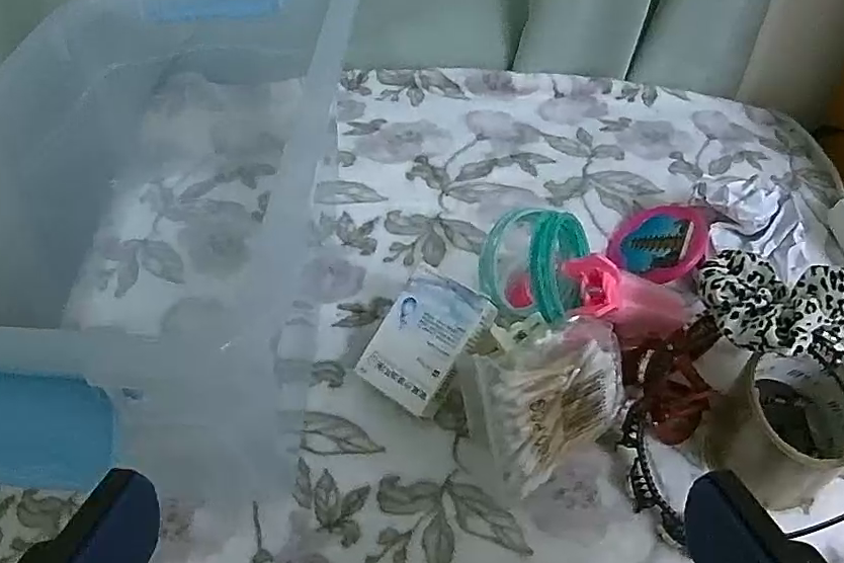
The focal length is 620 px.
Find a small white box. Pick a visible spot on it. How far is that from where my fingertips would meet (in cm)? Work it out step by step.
Where the fingertips would meet: at (417, 456), depth ≈ 13.1 cm
Small white box: at (422, 344), depth ≈ 31.5 cm
Ahead = object depth − fingertip depth = 31.5 − 13.1 = 18.4 cm
Right of the fingertips ≈ 0.2 cm
Down from the fingertips ≈ -0.9 cm
Distance = √(ahead² + right² + down²) = √(18.4² + 0.2² + (-0.9)²) = 18.4 cm
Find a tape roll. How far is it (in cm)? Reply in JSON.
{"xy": [807, 410], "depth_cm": 30.8}
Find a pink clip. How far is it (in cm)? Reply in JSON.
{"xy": [599, 289], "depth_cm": 30.8}
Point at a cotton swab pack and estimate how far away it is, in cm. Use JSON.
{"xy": [543, 400], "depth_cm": 27.3}
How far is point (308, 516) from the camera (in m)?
0.291
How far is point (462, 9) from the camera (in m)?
0.490
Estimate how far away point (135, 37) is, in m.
0.368
